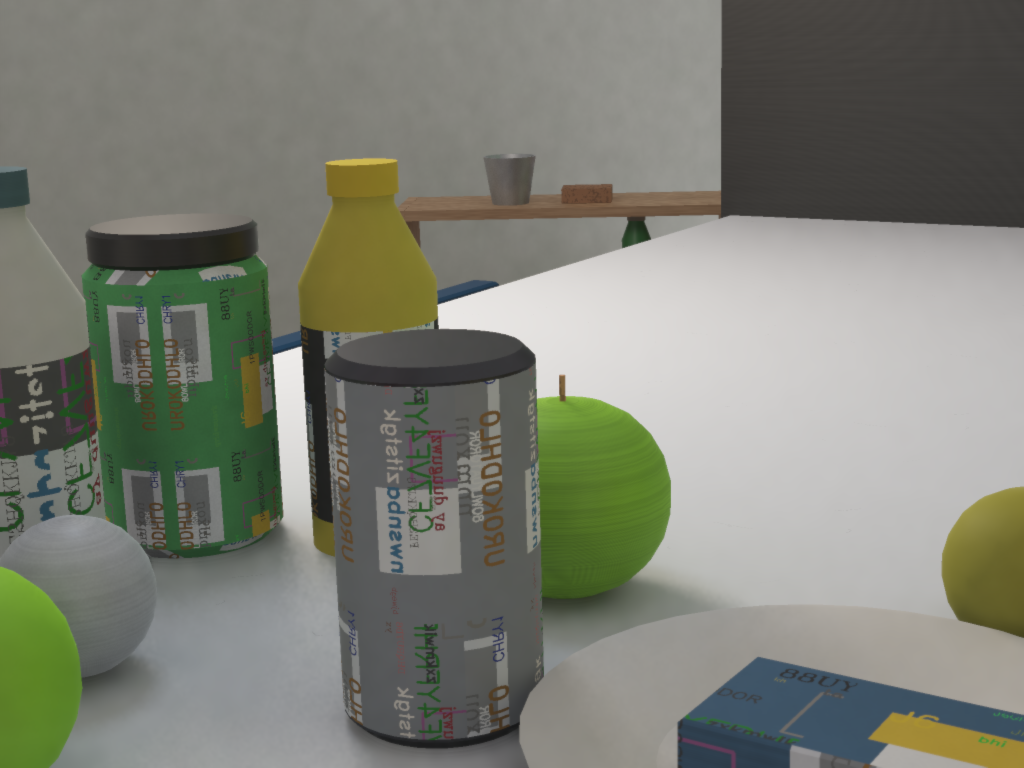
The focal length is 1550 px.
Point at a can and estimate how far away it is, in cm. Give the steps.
Position in the image: (436, 533)
Endpoints: (428, 329), (446, 747)
Apparent span = √((446 - 428)² + (747 - 329)²) = 418 px
Actual span ≈ 13.2 cm
Depth = focal length · actual span / apparent span = 1550 · 13.2 / 418 = 48.9 cm
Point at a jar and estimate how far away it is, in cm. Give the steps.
Position in the image: (184, 382)
Endpoints: (170, 215), (193, 557)
Apparent span = √((193 - 170)² + (557 - 215)²) = 343 px
Actual span ≈ 14.8 cm
Depth = focal length · actual span / apparent span = 1550 · 14.8 / 343 = 66.9 cm
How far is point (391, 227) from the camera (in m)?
0.638
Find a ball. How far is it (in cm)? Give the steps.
Position in the image: (90, 584)
Endpoints: (45, 521), (136, 646)
Apparent span = √((136 - 45)² + (646 - 521)²) = 155 px
Actual span ≈ 5.3 cm
Depth = focal length · actual span / apparent span = 1550 · 5.3 / 155 = 53.0 cm
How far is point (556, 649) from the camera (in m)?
0.556
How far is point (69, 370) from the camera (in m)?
0.581
